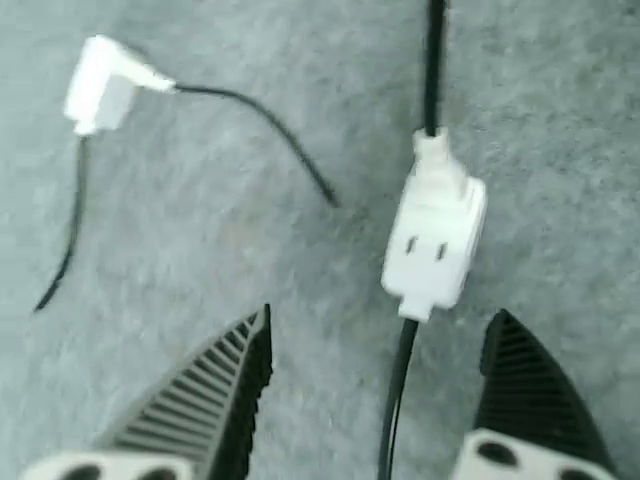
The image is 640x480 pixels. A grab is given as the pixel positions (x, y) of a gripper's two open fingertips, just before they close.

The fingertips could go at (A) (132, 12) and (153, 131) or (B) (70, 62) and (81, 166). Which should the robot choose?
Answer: A

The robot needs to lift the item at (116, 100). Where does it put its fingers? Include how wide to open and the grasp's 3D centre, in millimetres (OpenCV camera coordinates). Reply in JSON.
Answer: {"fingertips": [[116, 41], [134, 121]], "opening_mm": 58, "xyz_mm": [-120, -100, 282]}

